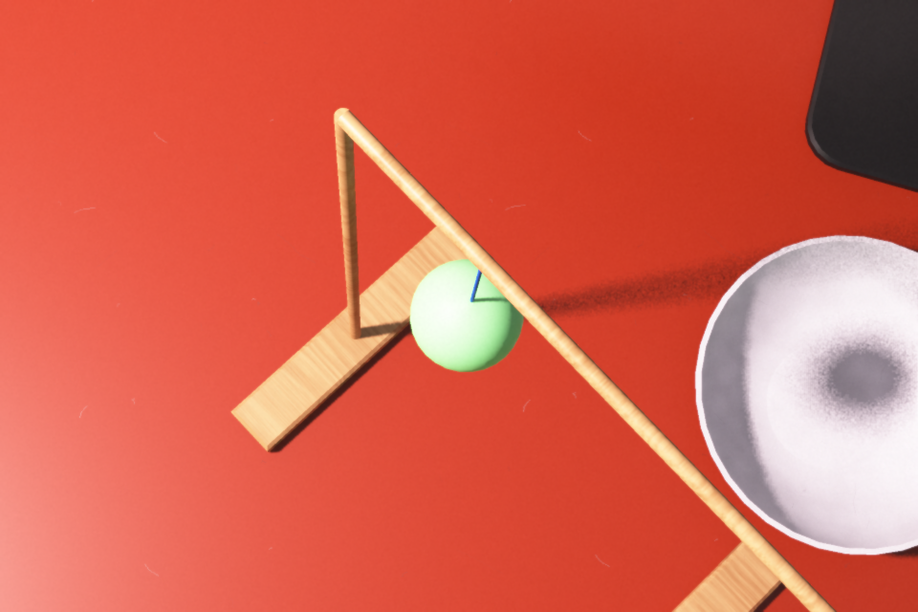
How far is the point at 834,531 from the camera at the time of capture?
0.837 metres

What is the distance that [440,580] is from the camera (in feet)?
2.791

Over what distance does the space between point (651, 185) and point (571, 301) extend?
0.086 metres

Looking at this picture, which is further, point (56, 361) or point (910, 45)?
point (910, 45)

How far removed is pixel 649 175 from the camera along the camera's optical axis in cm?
90.8

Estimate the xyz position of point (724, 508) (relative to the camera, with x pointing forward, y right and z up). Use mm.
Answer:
(488, 84, -64)

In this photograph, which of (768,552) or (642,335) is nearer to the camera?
(768,552)

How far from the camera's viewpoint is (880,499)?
85.9 centimetres

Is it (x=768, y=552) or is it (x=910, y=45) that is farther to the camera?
(x=910, y=45)

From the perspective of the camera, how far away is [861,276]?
0.873 meters

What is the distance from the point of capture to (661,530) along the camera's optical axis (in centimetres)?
86.3

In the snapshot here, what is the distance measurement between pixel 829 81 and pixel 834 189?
0.212 ft

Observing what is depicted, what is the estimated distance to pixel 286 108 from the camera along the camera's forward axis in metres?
0.905

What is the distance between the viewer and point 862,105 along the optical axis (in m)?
0.914

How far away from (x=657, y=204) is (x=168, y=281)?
0.287 meters

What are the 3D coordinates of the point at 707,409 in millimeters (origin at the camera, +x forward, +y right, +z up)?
(839, 135, -56)

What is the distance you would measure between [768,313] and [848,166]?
0.347 feet
